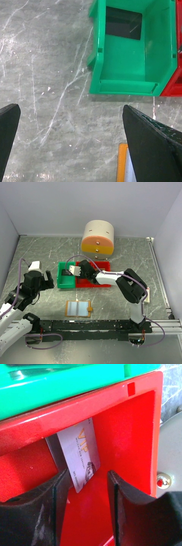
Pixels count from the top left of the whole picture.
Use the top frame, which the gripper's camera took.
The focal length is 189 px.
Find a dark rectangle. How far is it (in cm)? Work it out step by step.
Position in the image: (123, 22)
Edges: (120, 36), (125, 10)
Apparent span = √((125 − 120)² + (36 − 10)²) = 26 px
True span ≈ 5.2 cm
Depth = focal length × true span / apparent span = 189 × 5.2 / 26 = 37.8 cm
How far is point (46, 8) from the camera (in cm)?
33.6
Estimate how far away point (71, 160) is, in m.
0.31
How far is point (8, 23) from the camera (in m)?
0.32
